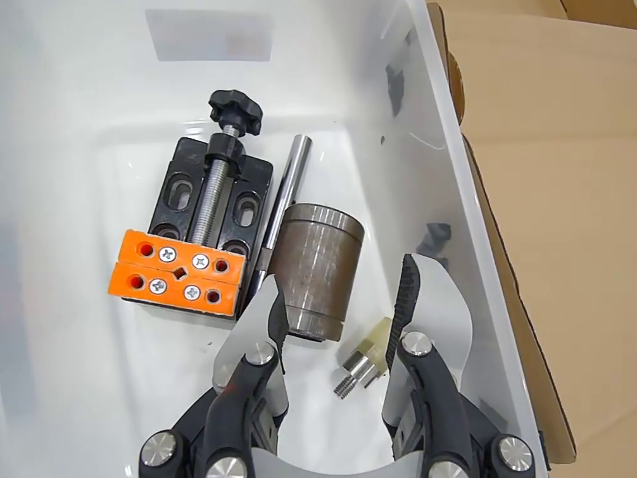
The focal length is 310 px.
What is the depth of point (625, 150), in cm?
26.2
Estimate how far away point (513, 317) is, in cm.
14.3
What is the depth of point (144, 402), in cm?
17.9
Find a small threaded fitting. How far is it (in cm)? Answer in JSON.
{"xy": [362, 366], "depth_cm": 19.4}
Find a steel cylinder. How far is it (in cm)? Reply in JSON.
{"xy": [318, 266], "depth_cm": 16.8}
